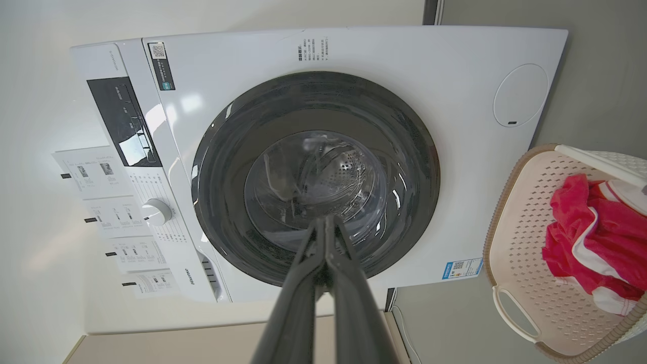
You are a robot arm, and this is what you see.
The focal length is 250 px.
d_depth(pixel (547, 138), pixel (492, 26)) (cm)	9.0
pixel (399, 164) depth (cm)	52.5
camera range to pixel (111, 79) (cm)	44.5
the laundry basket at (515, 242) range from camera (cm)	50.9
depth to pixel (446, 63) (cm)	44.8
